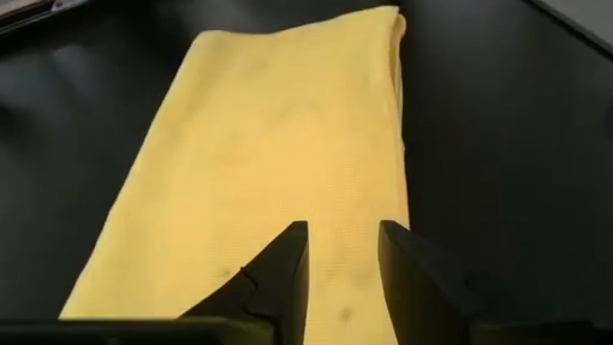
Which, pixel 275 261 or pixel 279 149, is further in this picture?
pixel 279 149

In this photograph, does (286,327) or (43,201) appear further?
(43,201)

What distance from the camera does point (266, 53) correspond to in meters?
0.34

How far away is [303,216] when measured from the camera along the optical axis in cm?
22.8

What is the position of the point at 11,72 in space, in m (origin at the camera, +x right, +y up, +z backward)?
(-0.339, 0.115, -0.445)

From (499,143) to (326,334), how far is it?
0.484 feet

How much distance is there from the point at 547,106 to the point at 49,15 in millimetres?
556

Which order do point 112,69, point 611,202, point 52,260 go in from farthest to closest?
1. point 112,69
2. point 52,260
3. point 611,202

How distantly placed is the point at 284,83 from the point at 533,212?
195 mm

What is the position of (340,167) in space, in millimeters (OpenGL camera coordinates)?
(21, 3, -243)

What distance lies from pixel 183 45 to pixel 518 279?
13.96 inches

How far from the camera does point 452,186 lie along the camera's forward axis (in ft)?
0.71

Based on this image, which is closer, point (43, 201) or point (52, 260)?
point (52, 260)

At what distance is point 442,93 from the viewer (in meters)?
0.26

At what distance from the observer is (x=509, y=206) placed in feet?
0.67

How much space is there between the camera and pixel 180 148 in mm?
292

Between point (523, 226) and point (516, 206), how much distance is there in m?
0.01

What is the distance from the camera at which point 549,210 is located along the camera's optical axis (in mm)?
196

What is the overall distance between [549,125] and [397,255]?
193 mm

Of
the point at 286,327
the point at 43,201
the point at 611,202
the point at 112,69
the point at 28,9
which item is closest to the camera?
the point at 286,327

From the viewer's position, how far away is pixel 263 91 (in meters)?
0.31

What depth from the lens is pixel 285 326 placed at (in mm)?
63

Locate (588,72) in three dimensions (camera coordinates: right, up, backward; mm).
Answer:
(180, 64, -245)
